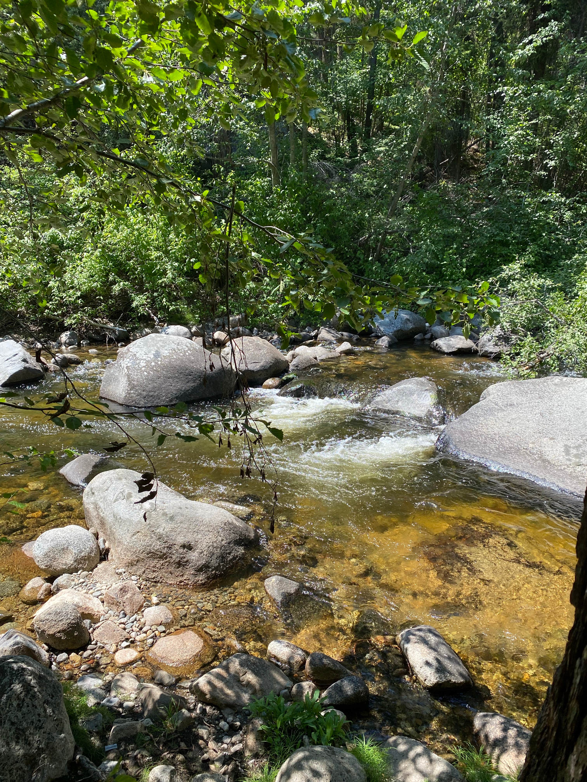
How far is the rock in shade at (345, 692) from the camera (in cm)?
307.6
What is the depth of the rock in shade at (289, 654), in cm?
343.6
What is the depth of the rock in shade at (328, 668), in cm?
327.5
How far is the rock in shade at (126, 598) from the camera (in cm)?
385.2
